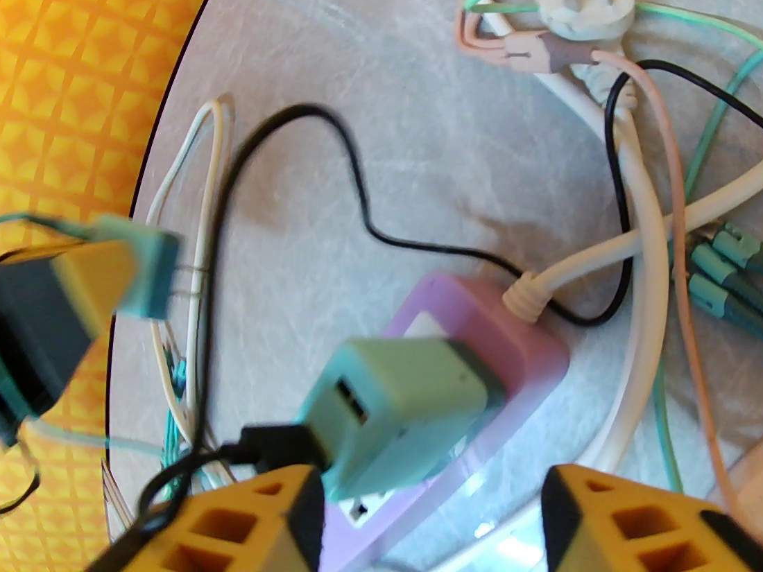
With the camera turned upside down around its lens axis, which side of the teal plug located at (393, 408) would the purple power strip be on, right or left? Left
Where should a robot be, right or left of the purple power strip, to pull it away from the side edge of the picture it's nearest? Left
